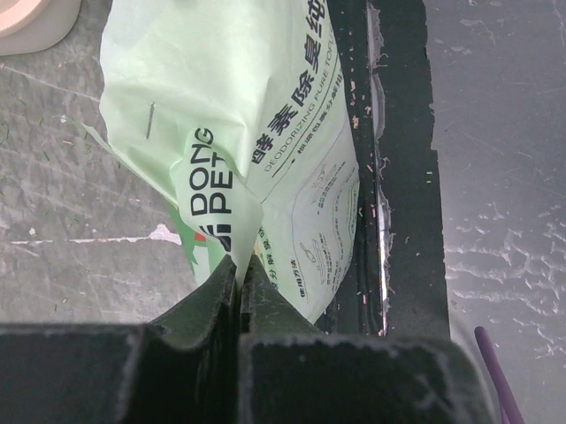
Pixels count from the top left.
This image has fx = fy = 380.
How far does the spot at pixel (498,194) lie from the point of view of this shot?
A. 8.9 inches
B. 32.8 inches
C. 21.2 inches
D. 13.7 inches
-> D.
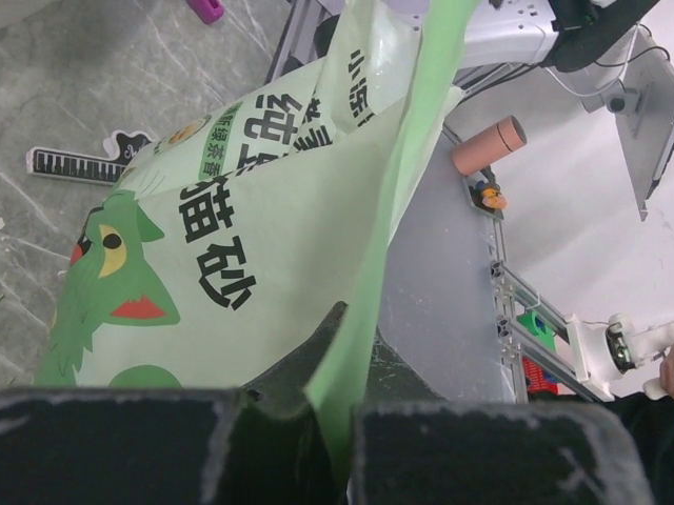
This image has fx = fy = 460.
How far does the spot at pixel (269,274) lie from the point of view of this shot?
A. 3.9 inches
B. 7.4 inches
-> B.
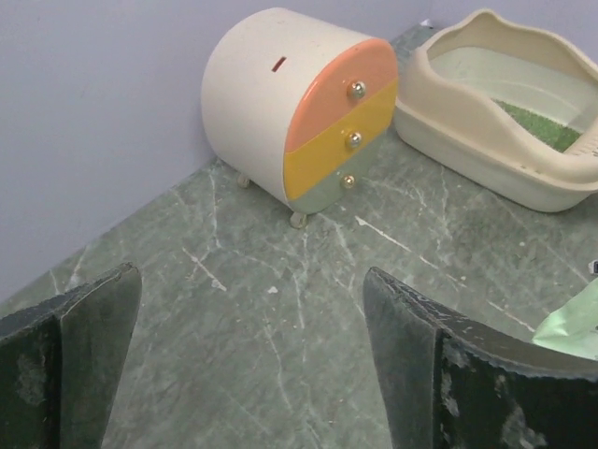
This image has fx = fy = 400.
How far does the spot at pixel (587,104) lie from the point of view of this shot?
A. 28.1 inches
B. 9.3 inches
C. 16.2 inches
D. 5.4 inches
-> A.
